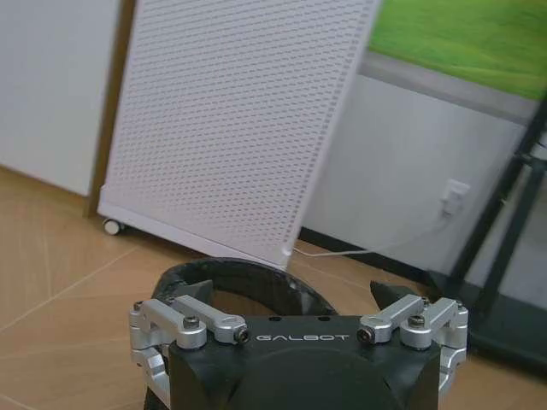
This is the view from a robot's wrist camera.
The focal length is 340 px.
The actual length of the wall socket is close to 0.134 m.
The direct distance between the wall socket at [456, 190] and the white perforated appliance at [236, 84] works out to 0.926 m.
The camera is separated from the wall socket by 1.256 m.
